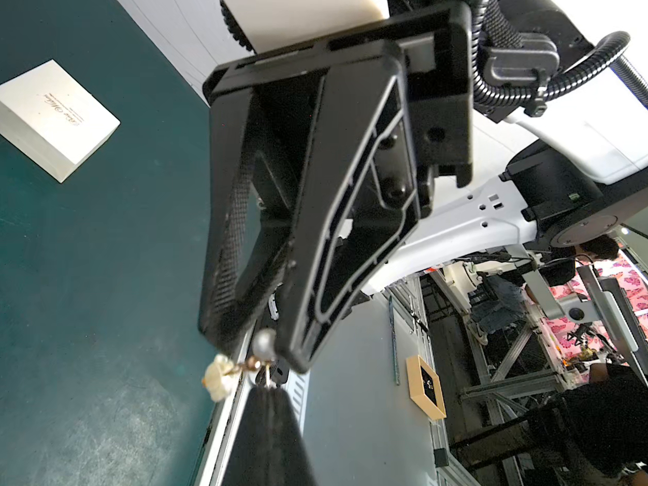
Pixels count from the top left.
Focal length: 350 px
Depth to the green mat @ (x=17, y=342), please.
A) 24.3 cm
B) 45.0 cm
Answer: A
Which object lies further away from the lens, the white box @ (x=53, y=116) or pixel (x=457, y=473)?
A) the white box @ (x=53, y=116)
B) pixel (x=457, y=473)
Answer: B
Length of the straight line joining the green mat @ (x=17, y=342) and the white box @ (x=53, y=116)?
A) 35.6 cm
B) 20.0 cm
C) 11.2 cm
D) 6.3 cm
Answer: B
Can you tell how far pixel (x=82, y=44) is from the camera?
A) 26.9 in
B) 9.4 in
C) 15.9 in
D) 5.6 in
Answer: C
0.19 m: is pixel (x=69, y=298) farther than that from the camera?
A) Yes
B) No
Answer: A
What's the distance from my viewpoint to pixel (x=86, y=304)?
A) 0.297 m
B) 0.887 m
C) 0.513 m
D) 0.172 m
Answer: A
